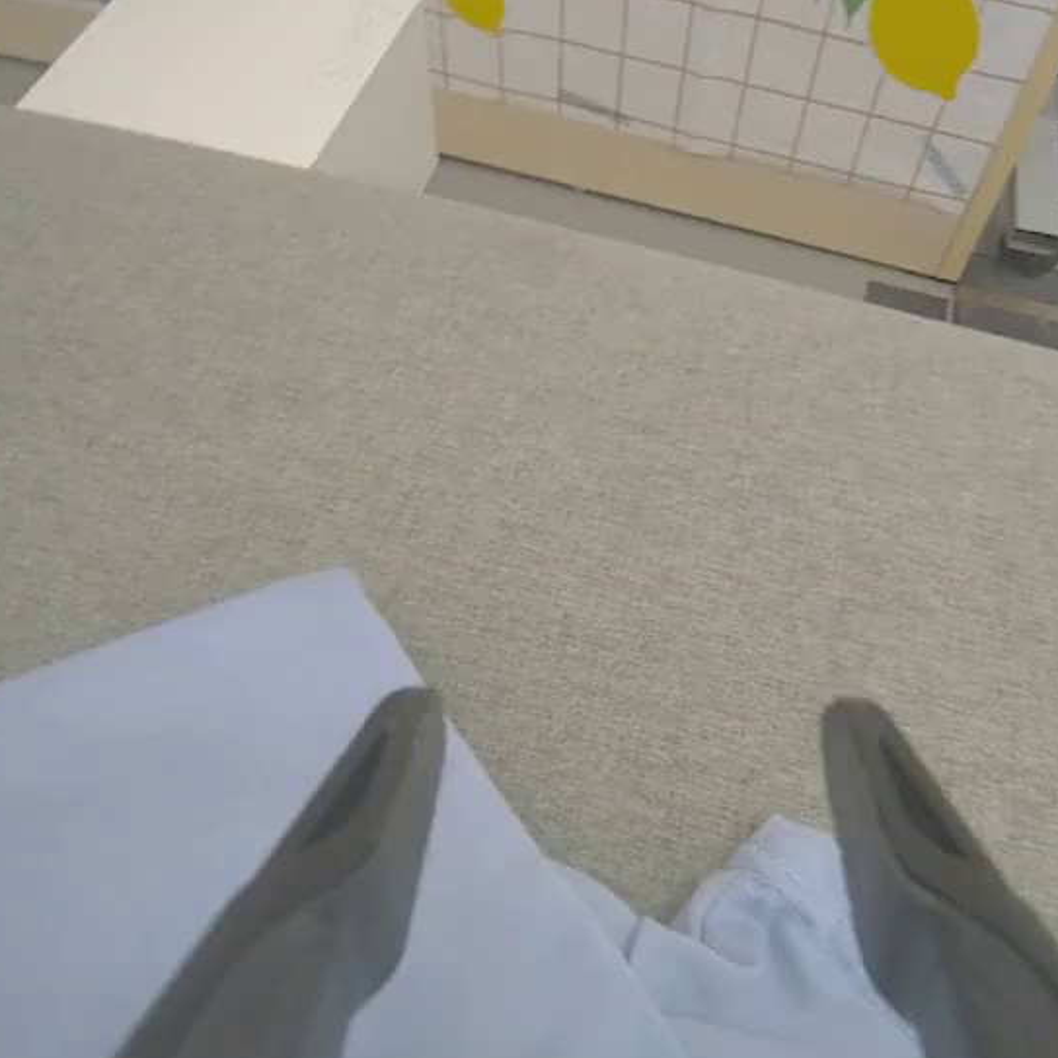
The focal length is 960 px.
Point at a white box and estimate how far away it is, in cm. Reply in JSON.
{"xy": [248, 57], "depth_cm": 63.5}
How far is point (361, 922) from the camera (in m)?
0.083
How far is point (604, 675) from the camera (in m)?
0.229
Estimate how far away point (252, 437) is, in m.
0.255
